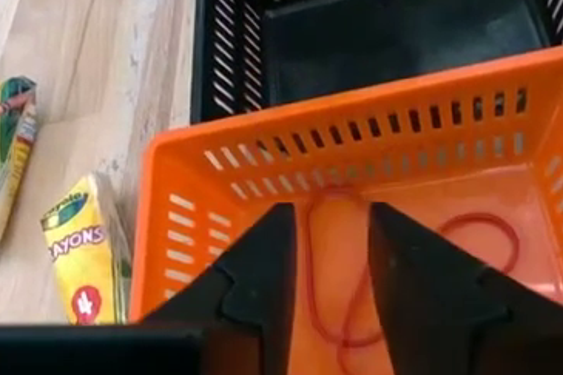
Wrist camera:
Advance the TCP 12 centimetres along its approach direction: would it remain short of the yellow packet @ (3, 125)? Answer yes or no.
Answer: Yes
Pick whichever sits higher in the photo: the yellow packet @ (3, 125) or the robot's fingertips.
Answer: The yellow packet @ (3, 125)
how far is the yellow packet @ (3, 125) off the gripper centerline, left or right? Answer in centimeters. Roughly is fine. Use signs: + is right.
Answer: -16
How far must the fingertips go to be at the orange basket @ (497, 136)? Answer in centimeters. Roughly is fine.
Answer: 10
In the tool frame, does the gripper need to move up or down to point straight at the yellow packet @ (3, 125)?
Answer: down
